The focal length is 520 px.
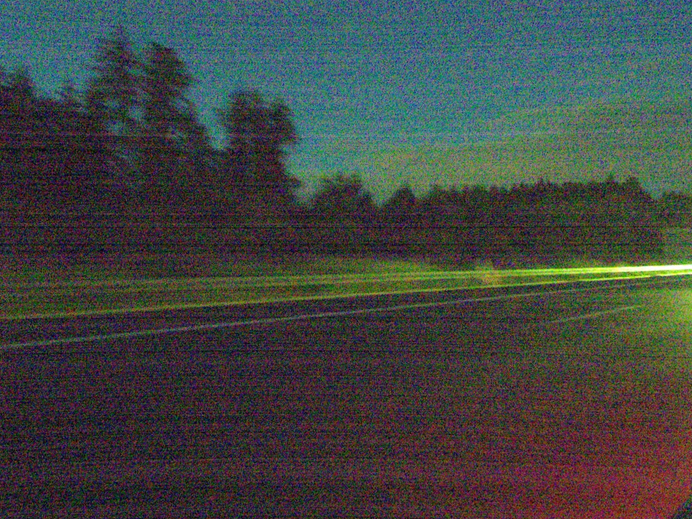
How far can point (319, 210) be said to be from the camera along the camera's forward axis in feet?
190

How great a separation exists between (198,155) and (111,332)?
6904 cm

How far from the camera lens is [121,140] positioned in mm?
61742

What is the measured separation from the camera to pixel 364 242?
33.1m

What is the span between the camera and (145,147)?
59.1 metres

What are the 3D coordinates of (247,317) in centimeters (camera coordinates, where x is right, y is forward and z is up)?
(-217, 1120, -123)

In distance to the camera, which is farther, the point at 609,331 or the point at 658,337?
the point at 609,331

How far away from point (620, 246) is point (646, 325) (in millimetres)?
63384

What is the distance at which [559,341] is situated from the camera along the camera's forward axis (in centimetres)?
907

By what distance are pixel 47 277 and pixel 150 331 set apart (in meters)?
5.39

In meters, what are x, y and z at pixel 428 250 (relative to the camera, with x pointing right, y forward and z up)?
(5.00, 32.85, 0.57)

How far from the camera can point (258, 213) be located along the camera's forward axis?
27121 mm

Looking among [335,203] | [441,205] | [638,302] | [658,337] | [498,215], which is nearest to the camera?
[658,337]

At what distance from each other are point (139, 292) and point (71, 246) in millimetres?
8297

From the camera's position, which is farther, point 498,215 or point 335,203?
point 498,215

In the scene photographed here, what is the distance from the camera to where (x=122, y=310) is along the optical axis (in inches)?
478

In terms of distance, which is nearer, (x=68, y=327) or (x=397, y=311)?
(x=68, y=327)

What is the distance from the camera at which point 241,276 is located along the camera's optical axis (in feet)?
59.6

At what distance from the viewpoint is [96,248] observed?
20.9m

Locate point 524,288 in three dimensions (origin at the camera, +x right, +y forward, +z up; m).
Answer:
(7.33, 22.61, -1.16)

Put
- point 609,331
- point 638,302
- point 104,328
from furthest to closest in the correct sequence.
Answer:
point 638,302 → point 609,331 → point 104,328

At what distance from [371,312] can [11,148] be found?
7382 cm

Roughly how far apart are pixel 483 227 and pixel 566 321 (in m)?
57.4
